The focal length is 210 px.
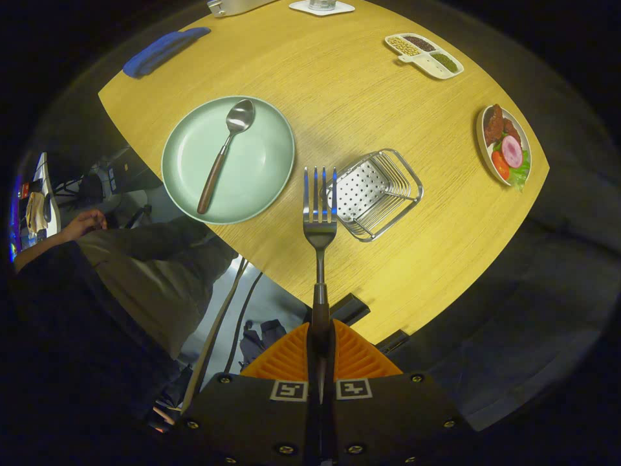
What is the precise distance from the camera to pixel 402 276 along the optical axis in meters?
0.34

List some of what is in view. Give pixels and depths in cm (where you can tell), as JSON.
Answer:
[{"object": "pale green plate", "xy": [266, 175], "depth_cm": 28.4}, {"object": "fork", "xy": [319, 213]}, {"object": "spoon", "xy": [225, 153], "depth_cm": 27.3}, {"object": "table", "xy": [356, 97], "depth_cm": 25.6}, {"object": "wire cutlery holder", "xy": [374, 193]}, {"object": "blue cloth", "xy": [162, 50]}]

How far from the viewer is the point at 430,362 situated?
1.579ft

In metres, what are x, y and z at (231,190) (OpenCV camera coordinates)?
(-0.118, -0.073, 0.291)

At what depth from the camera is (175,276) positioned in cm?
36.8

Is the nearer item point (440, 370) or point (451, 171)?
point (451, 171)

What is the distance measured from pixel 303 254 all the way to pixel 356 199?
0.13 meters

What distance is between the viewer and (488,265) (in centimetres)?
33.4

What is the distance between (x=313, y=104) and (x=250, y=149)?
128 millimetres

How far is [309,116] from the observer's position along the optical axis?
0.27 meters

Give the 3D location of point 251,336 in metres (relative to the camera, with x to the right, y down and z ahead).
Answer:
(-0.254, 0.491, 0.740)

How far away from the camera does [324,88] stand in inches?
10.00

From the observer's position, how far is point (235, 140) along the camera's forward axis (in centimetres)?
27.3

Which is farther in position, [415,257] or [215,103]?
[415,257]

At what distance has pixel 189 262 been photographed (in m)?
0.47

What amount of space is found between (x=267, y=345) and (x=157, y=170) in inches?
29.27

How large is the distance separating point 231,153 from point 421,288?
425 millimetres

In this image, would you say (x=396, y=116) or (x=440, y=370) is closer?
(x=396, y=116)
